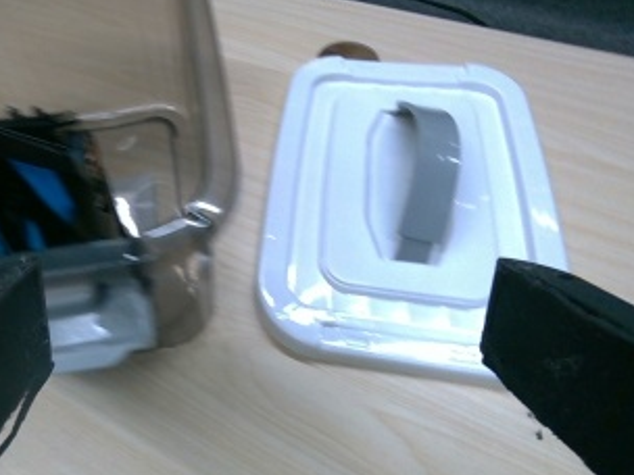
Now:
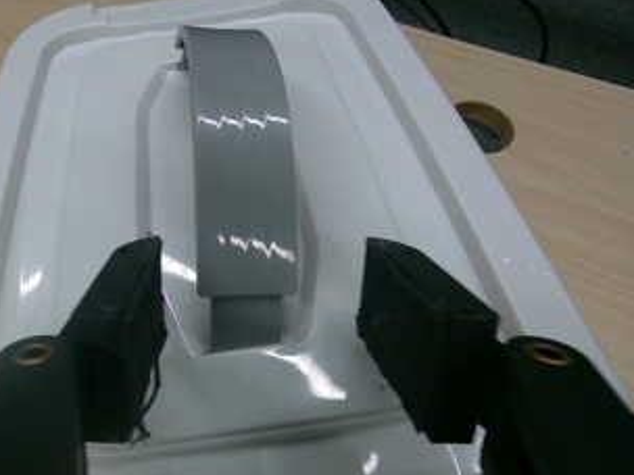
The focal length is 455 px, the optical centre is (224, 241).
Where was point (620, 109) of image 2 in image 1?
[474, 43]
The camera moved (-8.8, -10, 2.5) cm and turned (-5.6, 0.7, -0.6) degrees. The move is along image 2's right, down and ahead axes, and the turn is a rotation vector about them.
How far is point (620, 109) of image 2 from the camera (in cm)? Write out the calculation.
Match in image 1: (474, 43)
Lens distortion: small
Corrected for the turn = (474, 43) rotated by (5.6, -0.7, 0.6) degrees = (481, -8)
Shift in x = 481 - 620 = -139 px
Pixels from centre = 481 - 224 = 257 px
Depth = (focal length * move right - pixels from centre * move ahead) / shift = (455 * (-8.8) - 257 * 2.5) / (-139) = (-4004 - 642.5) / (-139) = -4646.5 / (-139) = 33.4 cm
